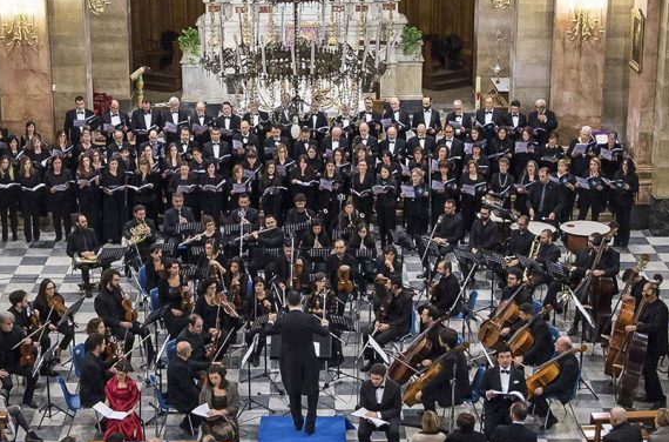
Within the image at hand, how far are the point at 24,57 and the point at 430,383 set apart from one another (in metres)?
12.2

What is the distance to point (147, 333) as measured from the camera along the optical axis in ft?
56.0

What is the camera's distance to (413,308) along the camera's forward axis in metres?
17.8

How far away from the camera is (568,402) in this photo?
16.6 m

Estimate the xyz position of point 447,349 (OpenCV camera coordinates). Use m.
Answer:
(1.27, 1.44, 15.57)

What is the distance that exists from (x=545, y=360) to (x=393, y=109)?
28.5ft

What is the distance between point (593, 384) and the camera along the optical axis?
56.4ft

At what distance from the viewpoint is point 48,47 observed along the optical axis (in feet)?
80.8

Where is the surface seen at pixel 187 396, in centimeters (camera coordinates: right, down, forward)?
(-165, 196, 1546)

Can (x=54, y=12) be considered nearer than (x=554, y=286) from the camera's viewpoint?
No

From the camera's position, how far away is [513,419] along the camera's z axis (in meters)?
13.7

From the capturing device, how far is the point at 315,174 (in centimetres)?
2159

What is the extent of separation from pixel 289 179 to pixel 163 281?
458 cm

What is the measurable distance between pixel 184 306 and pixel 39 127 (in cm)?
858

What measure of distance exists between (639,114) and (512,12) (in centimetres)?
563

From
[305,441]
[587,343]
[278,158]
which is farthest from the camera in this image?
[278,158]

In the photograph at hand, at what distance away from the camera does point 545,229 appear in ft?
62.4

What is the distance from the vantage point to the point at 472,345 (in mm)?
18280

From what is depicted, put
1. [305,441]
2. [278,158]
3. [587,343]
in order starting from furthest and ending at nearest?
[278,158]
[587,343]
[305,441]

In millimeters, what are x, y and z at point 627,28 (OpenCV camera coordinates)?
(5167, -3388, 24566)

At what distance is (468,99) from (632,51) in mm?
7680

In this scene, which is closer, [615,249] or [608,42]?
[615,249]
